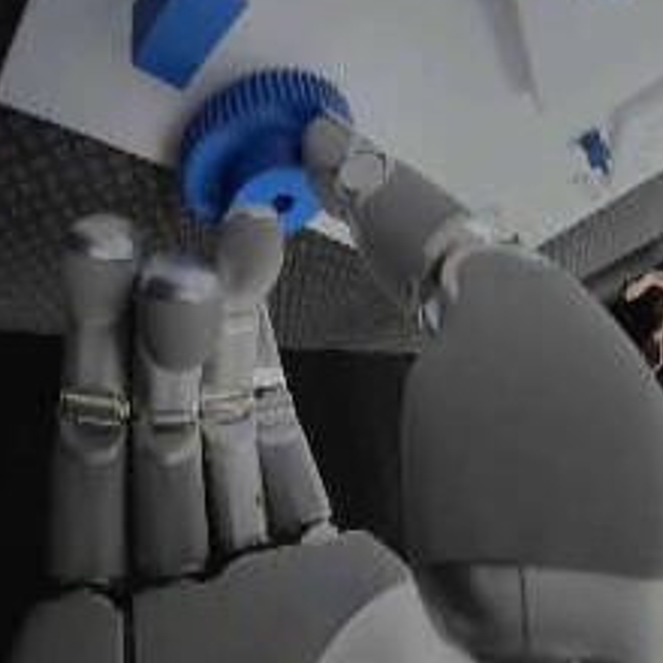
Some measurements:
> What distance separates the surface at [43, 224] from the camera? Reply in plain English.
The surface at [43, 224] appears at a camera distance of 0.13 metres.
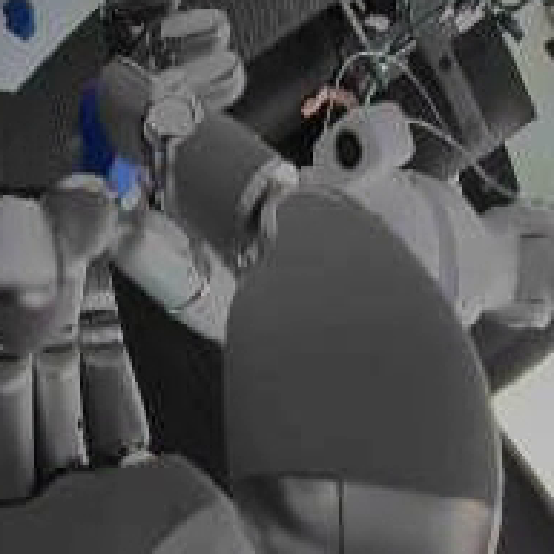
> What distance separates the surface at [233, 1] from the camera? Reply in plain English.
The surface at [233, 1] appears at a camera distance of 0.40 metres.
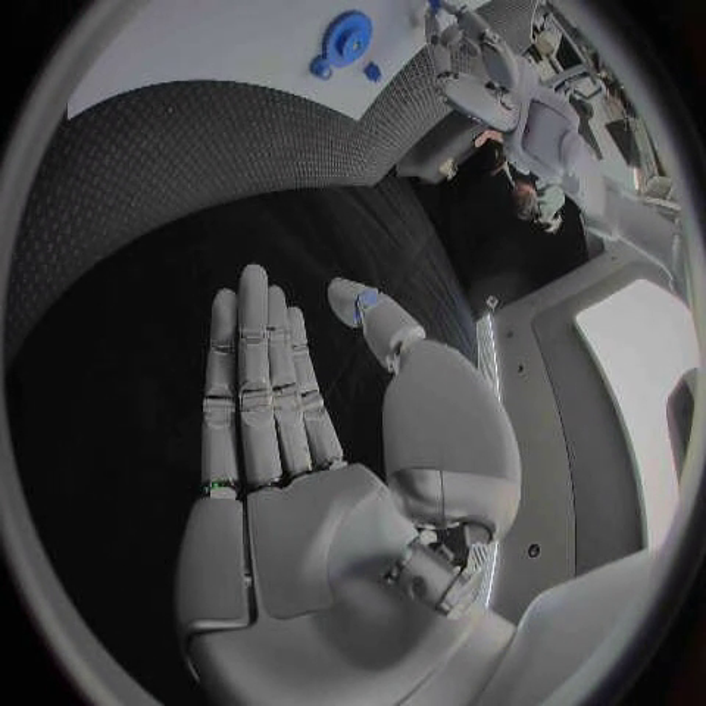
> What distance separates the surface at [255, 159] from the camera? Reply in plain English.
The surface at [255, 159] appears at a camera distance of 0.20 metres.
